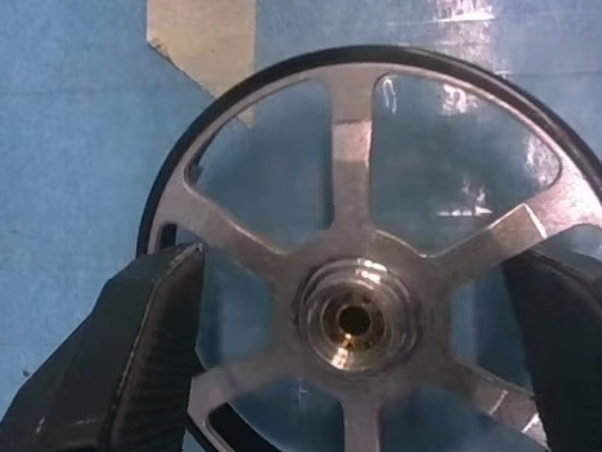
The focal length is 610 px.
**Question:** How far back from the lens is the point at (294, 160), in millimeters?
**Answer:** 123 millimeters

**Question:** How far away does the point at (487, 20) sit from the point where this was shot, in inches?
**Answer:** 4.7 inches

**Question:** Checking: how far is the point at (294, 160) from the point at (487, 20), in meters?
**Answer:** 0.047 meters

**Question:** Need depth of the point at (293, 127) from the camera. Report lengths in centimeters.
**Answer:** 12.4 centimeters

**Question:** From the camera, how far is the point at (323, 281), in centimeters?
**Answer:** 9.8 centimeters

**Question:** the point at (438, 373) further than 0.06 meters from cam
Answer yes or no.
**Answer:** Yes

